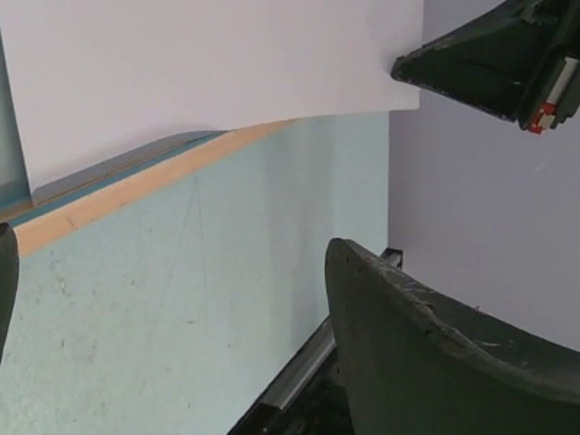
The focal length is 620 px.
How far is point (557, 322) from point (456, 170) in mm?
225

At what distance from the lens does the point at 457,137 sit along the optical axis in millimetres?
814

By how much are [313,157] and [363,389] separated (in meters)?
0.47

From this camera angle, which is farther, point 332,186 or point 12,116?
point 332,186

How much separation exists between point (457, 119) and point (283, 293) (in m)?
0.38

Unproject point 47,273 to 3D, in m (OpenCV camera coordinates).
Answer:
(-0.119, 0.028, 0.291)

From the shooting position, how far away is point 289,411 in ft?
1.90

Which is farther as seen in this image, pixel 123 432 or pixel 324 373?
pixel 324 373

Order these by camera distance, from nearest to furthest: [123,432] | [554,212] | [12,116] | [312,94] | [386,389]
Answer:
1. [386,389]
2. [12,116]
3. [123,432]
4. [312,94]
5. [554,212]

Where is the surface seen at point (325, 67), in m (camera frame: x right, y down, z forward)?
(0.022, -0.099, 0.414)

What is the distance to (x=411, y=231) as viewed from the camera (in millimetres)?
884

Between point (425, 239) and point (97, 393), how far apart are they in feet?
2.02

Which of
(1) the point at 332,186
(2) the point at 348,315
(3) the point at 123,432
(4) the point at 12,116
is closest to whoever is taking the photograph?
(2) the point at 348,315

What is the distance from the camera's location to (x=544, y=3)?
371mm

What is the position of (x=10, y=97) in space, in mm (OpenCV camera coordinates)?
(-122, -52, 254)

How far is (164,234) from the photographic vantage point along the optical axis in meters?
0.38

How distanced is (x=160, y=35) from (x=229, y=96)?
70mm

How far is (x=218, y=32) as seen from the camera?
37.3 cm

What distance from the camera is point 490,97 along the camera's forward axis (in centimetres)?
40.9

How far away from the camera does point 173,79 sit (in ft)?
1.15

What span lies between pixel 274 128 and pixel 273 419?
25.7cm

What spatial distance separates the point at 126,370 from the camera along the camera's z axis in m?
0.36

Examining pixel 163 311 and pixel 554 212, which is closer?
pixel 163 311
